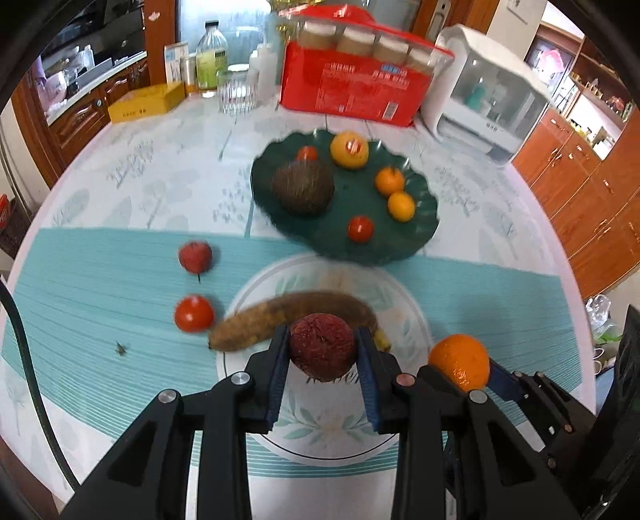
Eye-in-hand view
- What depth does the camera see the spot at pixel (316,109) at? [mm] A rough figure will do.
- 414 mm.
- i need the depth for the spot at pixel (149,94)
[mm] A rough figure will do.
- 345 mm.
- Quick one: the spot at pixel (219,129) or the spot at pixel (245,263), which is farther out from the camera?
- The spot at pixel (219,129).
